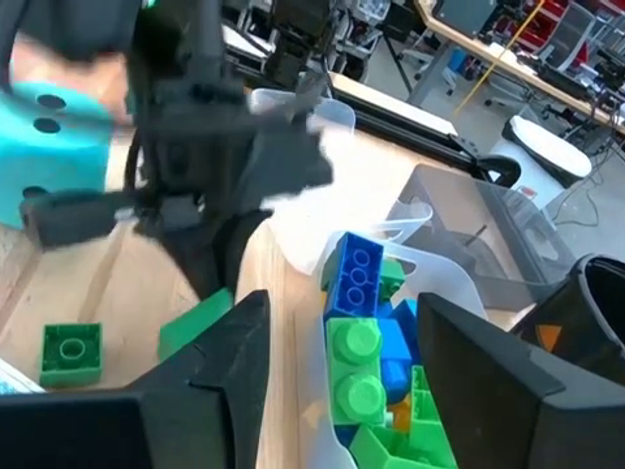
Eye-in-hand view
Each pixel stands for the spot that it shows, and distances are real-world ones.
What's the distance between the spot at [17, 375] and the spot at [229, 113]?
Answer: About 18 centimetres.
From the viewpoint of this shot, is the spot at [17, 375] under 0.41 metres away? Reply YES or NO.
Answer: YES.
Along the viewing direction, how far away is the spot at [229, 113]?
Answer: About 21 centimetres.
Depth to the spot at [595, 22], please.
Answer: About 358 centimetres.
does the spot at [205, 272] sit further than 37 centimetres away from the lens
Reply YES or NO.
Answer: NO.
